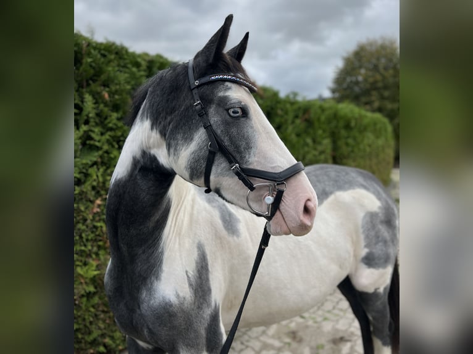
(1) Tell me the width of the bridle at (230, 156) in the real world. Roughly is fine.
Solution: 0.3 metres
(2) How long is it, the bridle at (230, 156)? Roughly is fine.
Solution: 0.5 metres
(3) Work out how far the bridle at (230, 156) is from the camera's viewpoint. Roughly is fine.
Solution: 1.2 metres
